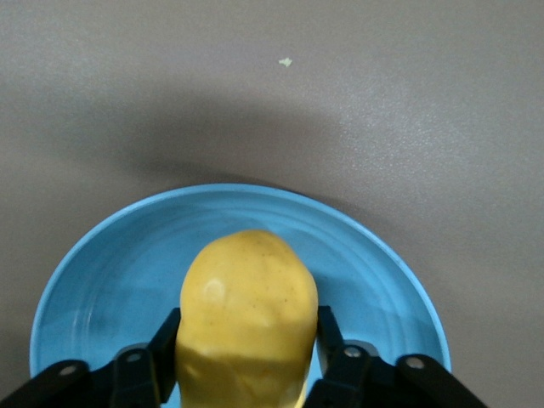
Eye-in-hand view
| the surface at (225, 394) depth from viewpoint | 11.5 cm |
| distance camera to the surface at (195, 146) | 15.4 cm |
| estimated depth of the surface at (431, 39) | 13.9 cm |
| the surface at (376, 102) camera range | 14.5 cm |
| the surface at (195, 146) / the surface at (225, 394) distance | 10.4 cm |
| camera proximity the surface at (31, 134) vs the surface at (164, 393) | the surface at (164, 393) |
